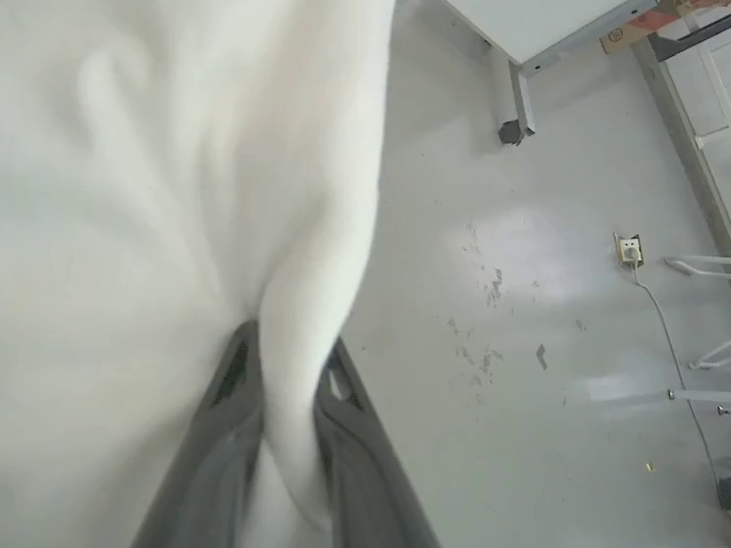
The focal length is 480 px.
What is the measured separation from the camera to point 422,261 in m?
0.887

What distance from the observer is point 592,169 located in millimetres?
1647

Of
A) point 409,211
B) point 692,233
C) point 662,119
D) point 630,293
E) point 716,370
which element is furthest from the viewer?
point 662,119

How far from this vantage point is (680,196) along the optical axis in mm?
2331

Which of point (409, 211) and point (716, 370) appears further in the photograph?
point (716, 370)

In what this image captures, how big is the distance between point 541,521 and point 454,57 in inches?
39.76

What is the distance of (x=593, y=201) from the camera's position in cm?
158.0

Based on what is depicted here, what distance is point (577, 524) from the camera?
1023mm

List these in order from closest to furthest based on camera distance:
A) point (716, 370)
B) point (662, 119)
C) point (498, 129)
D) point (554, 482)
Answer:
point (554, 482) < point (498, 129) < point (716, 370) < point (662, 119)

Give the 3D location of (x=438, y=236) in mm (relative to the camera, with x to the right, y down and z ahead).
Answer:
(130, -68, 948)

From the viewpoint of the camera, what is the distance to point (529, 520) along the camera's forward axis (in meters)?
0.915

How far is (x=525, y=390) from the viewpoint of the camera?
1019 millimetres

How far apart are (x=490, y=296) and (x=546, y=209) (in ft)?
1.401

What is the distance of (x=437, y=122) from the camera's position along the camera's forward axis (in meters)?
1.070

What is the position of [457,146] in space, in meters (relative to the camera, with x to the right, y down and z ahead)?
(0.191, -0.272, 1.105)

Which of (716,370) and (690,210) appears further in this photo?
(690,210)

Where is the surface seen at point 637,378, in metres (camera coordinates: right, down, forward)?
(0.717, 0.284, 1.445)

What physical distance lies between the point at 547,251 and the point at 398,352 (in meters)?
0.637

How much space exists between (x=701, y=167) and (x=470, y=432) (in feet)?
7.554

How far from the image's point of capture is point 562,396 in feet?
3.662

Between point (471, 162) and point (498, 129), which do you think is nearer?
point (471, 162)

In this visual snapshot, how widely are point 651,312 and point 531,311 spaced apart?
0.744m

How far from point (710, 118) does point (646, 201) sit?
87.9 centimetres
